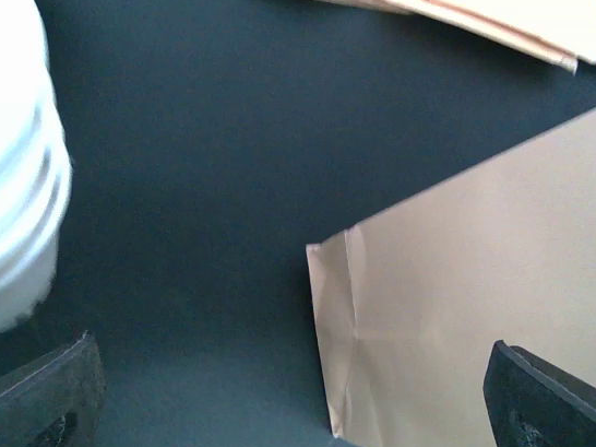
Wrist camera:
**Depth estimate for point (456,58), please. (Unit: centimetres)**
42.5 cm

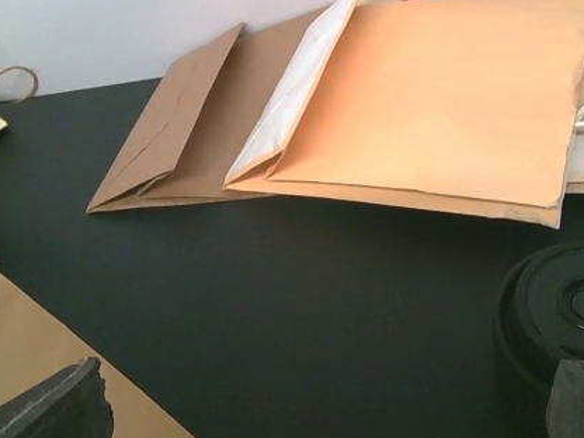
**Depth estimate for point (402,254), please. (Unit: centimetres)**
37.2 cm

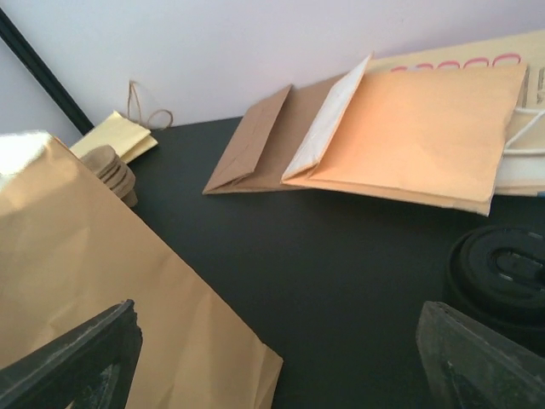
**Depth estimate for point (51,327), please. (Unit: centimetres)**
12.3 cm

